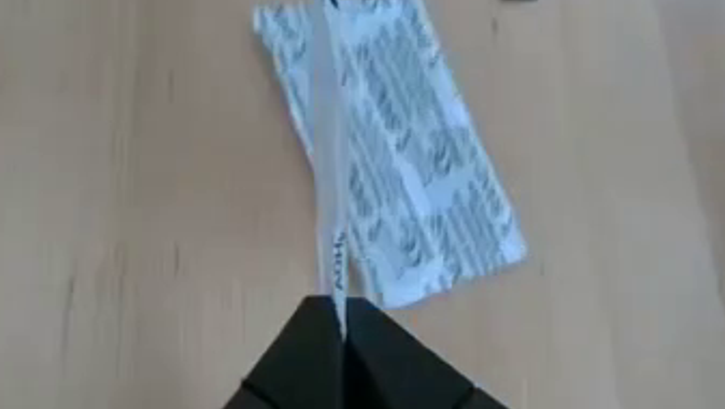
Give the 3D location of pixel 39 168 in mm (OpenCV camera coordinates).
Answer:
(-75, -8, 154)

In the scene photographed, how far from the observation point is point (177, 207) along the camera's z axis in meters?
0.166

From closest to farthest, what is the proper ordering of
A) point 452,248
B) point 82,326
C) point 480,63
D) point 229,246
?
point 82,326, point 229,246, point 452,248, point 480,63

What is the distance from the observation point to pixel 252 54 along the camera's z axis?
0.622 feet

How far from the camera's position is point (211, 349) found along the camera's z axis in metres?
0.159

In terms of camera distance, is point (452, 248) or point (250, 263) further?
point (452, 248)

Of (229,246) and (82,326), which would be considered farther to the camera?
(229,246)

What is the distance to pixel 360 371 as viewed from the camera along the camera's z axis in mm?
83

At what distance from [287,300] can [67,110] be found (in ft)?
0.231

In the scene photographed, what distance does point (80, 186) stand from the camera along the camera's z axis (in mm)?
157

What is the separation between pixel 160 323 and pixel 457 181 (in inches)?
3.72

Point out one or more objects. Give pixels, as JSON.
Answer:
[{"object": "thin packet", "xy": [319, 85]}]

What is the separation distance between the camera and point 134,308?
154 mm

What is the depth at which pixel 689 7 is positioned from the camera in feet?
0.920

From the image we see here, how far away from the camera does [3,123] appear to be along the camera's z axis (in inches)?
6.04

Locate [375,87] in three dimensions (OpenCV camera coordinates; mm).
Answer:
(3, -34, 205)

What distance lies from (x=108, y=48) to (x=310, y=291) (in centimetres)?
8.0

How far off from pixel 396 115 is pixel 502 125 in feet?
0.118
